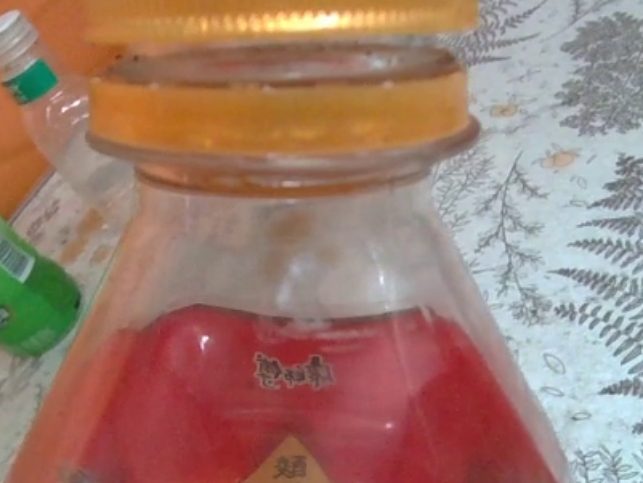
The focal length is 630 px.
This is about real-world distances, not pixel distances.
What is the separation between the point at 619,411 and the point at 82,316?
1.110ft

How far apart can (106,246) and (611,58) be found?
1.207 feet

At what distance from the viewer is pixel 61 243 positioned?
1.669ft

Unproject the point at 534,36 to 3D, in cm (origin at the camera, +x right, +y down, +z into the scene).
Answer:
(14.4, -13.8, 43.7)

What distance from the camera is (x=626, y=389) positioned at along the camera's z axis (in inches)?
9.62

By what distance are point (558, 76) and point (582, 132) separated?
0.060m

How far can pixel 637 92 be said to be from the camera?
35.8 centimetres

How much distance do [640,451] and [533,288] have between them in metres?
0.089

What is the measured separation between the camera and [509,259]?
312 mm

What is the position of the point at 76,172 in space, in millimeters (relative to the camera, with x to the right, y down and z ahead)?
(-178, -50, 447)

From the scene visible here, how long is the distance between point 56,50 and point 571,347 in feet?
2.060

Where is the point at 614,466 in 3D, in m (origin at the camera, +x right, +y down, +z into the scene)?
(0.106, 0.081, 0.226)

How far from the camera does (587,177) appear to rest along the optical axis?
329mm

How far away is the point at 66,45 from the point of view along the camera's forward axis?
69.2 cm

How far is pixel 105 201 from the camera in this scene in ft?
1.529

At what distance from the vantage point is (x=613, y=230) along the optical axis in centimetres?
29.9

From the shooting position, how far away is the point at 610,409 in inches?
9.49
